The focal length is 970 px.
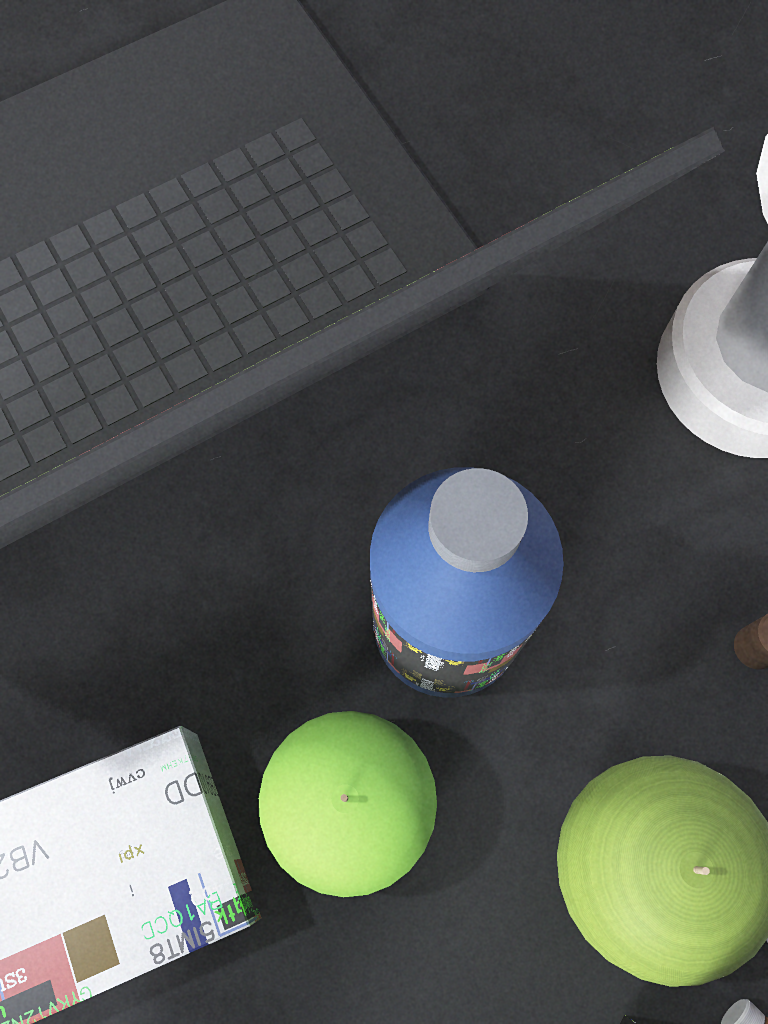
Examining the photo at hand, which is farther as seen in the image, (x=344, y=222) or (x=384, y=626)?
(x=344, y=222)

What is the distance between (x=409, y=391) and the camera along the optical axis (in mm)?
485

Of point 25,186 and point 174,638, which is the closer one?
point 174,638

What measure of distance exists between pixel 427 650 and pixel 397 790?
0.062 meters

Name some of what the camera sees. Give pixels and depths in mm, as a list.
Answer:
- bottle (461, 578): 311 mm

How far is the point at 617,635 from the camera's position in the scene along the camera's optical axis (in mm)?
446

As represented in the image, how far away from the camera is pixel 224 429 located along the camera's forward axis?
475 mm

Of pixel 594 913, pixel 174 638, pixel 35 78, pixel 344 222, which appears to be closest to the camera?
pixel 594 913

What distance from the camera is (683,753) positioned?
42.9 cm

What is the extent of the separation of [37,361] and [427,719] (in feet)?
0.844

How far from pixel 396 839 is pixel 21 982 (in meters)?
0.152

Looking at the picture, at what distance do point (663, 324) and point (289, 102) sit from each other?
0.235 m

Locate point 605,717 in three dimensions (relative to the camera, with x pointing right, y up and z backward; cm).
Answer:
(10.0, -9.2, -43.4)

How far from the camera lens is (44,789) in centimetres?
38.7

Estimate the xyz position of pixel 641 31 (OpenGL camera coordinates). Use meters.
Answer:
(0.149, 0.278, -0.558)

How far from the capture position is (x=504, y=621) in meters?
0.324

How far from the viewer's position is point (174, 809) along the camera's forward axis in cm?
38.5

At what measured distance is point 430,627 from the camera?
12.88 inches
